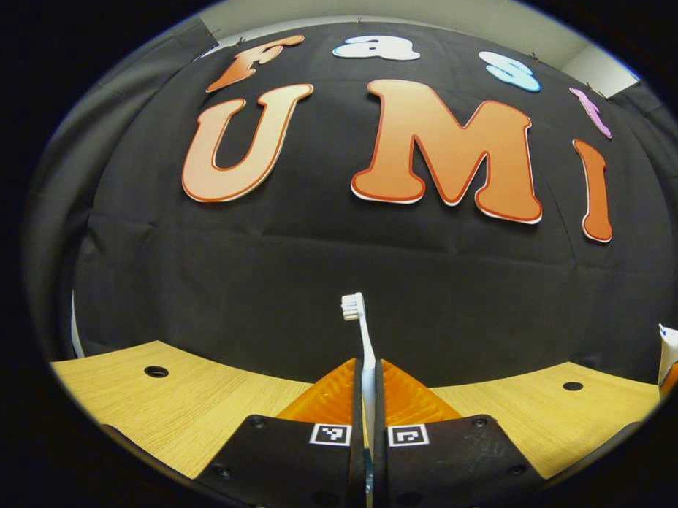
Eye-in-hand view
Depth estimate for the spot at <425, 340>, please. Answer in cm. Approx. 39.4 cm.
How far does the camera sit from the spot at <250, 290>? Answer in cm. Approx. 41.9 cm.
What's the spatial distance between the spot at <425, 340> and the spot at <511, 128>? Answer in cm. Approx. 57.5 cm.
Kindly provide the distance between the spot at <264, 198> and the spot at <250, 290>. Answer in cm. Approx. 19.6 cm.
